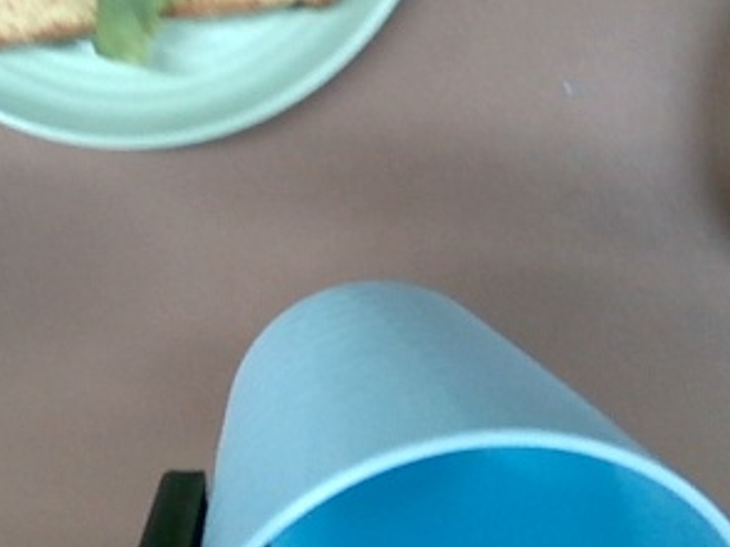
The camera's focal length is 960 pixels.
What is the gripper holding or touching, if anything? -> Possibly a blue cup
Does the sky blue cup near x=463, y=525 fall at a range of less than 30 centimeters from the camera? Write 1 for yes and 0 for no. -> 1
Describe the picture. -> A light blue cup is close to the camera above a brownish surface, with part of a pale green plate holding bread and something leafy at the top left.
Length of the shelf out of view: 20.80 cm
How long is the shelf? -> 20.80 cm
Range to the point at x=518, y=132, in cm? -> 33.9 centimeters
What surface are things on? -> A plain brownish surface
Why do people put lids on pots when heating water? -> A lid keeps the heat in so the water boils faster.
